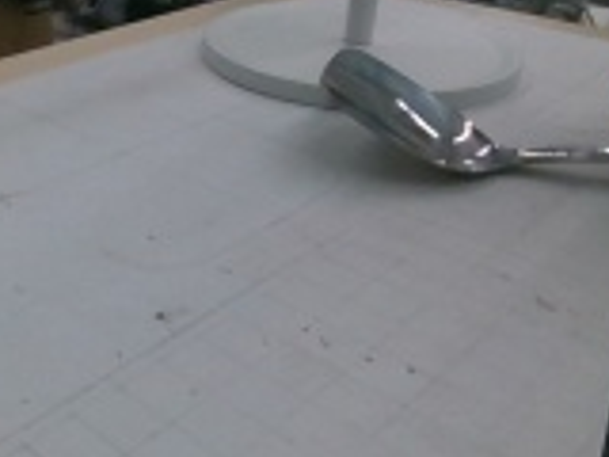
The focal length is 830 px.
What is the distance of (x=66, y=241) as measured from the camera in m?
0.34

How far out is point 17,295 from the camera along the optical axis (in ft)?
0.99

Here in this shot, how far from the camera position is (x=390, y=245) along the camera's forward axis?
0.37 m

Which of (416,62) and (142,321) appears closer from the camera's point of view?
(142,321)

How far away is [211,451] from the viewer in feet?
0.80

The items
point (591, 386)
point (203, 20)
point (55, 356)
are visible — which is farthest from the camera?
point (203, 20)

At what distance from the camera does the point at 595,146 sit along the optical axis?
0.49 meters

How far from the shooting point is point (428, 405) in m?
0.28

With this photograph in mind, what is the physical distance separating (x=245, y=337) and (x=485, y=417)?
0.08 meters

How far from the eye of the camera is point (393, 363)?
295 millimetres

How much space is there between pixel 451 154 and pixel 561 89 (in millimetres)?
179

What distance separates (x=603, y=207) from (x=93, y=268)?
241 millimetres

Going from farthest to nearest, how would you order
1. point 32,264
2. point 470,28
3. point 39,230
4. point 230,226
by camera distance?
point 470,28, point 230,226, point 39,230, point 32,264

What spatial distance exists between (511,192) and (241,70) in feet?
0.61

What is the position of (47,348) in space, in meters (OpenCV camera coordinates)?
(-0.090, 0.042, 0.278)

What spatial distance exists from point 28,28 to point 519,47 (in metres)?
1.95

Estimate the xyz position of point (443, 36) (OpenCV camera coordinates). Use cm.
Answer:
(9.2, -13.3, 61.9)

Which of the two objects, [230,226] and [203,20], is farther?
[203,20]

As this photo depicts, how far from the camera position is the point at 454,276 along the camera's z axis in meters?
0.35

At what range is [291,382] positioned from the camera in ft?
0.92

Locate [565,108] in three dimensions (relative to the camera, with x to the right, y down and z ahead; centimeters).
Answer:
(15.0, -7.0, 54.1)

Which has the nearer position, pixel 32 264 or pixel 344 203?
pixel 32 264

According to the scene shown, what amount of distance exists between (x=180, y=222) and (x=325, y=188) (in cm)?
8.0
